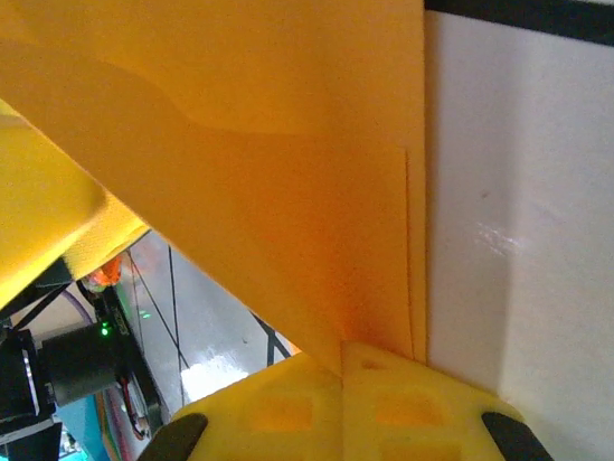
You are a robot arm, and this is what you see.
<question>Is the gap between the fingertips and the paper at (253, 97) smaller than 4.2 centimetres? Yes or no?</question>
<answer>No.</answer>
